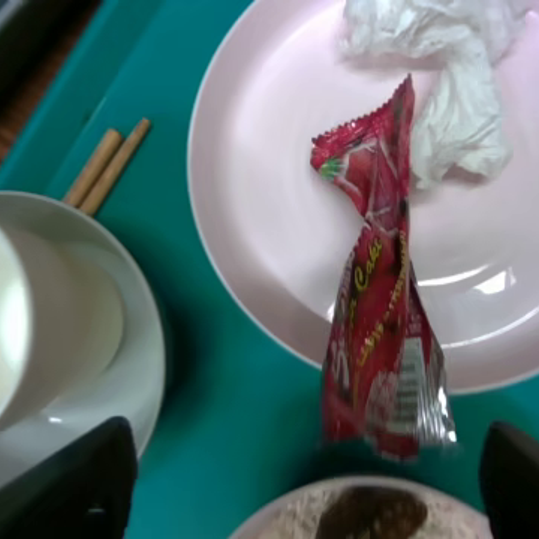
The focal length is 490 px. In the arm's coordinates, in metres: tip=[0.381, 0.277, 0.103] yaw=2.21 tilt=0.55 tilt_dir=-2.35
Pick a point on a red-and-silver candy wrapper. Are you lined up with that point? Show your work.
Red-and-silver candy wrapper: pixel (385, 376)
Where the gripper would land: (321, 405)
Gap right in the picture ≈ 0.018 m
Gap up in the picture ≈ 0.008 m
Picture right, in the arm's axes = (cos(yaw), sin(yaw)) = (cos(2.21), sin(2.21)) = (-0.597, 0.803)
Picture up, in the arm's axes = (-sin(yaw), cos(yaw)) = (-0.803, -0.597)
Move = gap right × picture right + gap up × picture up = 0.018 × (-0.597, 0.803) + 0.008 × (-0.803, -0.597) = (-0.017, 0.010) m
Goal = tip + move = (0.381, 0.277) + (-0.017, 0.010) = (0.364, 0.287) m
Length of the move = √((-0.017)² + 0.010²) = 0.01972 m
Lined up (within 0.02 m)? 0.01972 < 0.02, so yes
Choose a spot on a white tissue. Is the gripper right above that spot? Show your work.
White tissue: pixel (464, 30)
Where the gripper would land: (321, 405)
Gap right in the picture ≈ 0.054 m
Gap up in the picture ≈ 0.140 m
Picture right, in the arm's axes = (cos(yaw), sin(yaw)) = (cos(2.21), sin(2.21)) = (-0.597, 0.803)
Picture up, in the arm's axes = (-sin(yaw), cos(yaw)) = (-0.803, -0.597)
Move = gap right × picture right + gap up × picture up = 0.054 × (-0.597, 0.803) + 0.140 × (-0.803, -0.597) = (-0.145, -0.040) m
Goal = tip + move = (0.381, 0.277) + (-0.145, -0.040) = (0.236, 0.237) m
Length of the move = √((-0.145)² + (-0.040)²) = 0.150 m
Lined up (within 0.02 m)? 0.150 ≥ 0.02, so no
